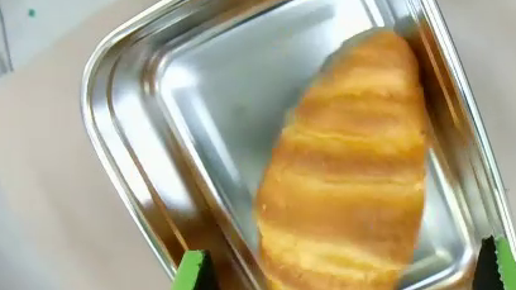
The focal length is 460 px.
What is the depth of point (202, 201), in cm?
21.0
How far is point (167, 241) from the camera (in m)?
0.17
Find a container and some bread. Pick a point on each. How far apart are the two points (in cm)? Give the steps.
Container: at (135, 77), depth ~ 18.1 cm
Bread: at (344, 191), depth ~ 16.6 cm
Offset across the image ~ 9.6 cm
Depth offset = 18.1 - 16.6 = 1.5 cm
Distance = sqrt(offset across the image**2 + depth offset**2) = sqrt(9.6**2 + 1.5**2) = 9.7 cm
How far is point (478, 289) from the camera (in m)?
0.12
